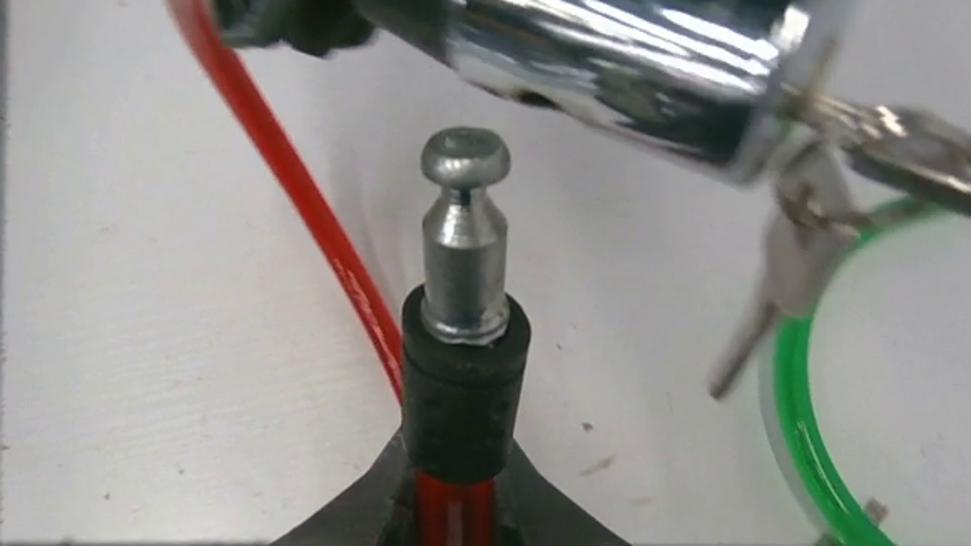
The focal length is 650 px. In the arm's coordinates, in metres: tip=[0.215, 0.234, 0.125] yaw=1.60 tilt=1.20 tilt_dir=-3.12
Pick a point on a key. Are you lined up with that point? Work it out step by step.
Key: at (806, 242)
Going straight down, the gripper lands at: (455, 437)
Error right in the image ~ 0.043 m
Error up in the image ~ 0.010 m
Image right, in the arm's axes = (cos(yaw), sin(yaw)) = (cos(1.60), sin(1.60)) = (-0.029, 1.000)
Image up, in the arm's axes = (-sin(yaw), cos(yaw)) = (-1.000, -0.029)
Move = error right * image right + error up * image up = 0.043 * (-0.029, 1.000) + 0.010 * (-1.000, -0.029) = (-0.011, 0.043) m
Target = tip + move = (0.215, 0.234) + (-0.011, 0.043) = (0.204, 0.277) m
Length of the move = sqrt((-0.011)**2 + 0.043**2) = 0.044 m
Lined up (within 0.02 m)? 0.044 >= 0.02, so no
